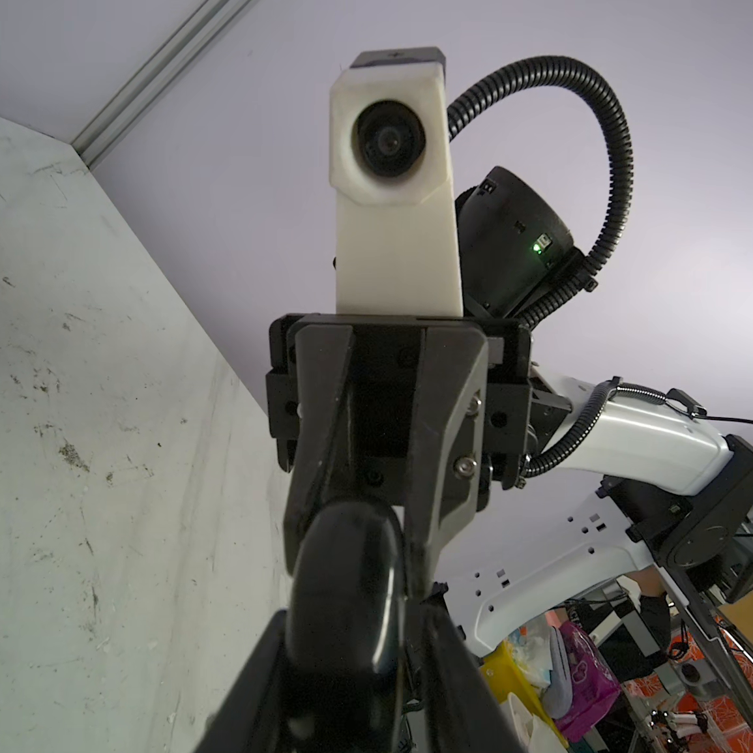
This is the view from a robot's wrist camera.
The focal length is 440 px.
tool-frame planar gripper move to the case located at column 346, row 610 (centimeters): left: 0.3; up: 2.1
